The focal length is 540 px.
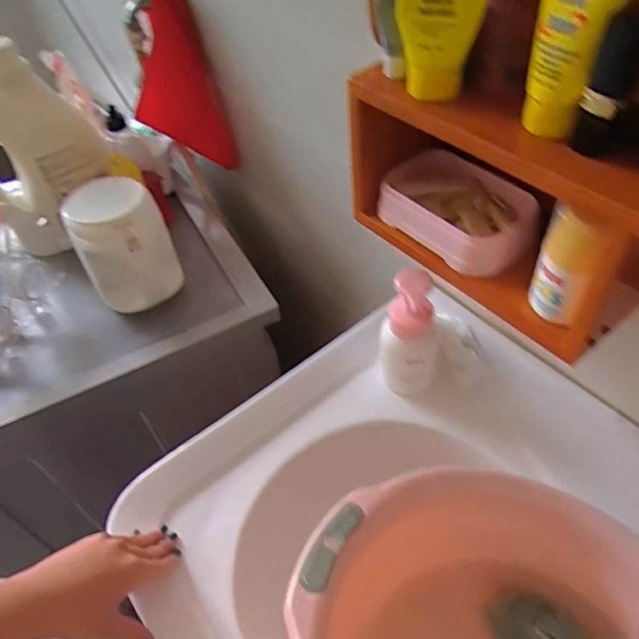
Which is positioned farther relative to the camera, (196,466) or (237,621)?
(196,466)

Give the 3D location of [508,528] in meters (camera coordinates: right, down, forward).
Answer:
(0.184, 0.203, 0.524)

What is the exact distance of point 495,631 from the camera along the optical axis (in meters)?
0.510

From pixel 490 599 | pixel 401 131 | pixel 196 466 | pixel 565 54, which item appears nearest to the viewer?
pixel 565 54

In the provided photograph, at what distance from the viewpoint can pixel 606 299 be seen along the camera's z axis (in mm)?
437

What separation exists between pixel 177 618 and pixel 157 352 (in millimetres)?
364

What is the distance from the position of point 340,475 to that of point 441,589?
14.7 centimetres

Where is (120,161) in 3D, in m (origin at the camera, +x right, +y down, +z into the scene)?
(-0.320, -0.254, 0.870)

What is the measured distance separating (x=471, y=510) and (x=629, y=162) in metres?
0.354

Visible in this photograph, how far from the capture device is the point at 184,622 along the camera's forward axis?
0.492 metres

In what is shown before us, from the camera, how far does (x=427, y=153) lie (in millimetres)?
486

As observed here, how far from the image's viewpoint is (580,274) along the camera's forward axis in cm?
36.6

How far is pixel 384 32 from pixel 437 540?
457 millimetres

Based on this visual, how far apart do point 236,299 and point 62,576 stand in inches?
18.63

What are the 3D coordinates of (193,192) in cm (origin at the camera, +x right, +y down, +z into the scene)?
(-23.9, -24.1, 102.4)

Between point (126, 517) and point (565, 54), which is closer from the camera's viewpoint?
point (565, 54)

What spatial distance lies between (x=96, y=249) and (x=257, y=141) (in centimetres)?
52.3

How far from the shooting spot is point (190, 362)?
0.759 m

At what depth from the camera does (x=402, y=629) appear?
0.529 m

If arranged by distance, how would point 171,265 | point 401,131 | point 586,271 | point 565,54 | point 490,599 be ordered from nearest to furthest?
point 565,54 < point 586,271 < point 401,131 < point 490,599 < point 171,265

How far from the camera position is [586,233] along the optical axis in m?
0.354

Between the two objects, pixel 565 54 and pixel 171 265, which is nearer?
pixel 565 54

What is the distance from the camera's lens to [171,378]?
29.96 inches
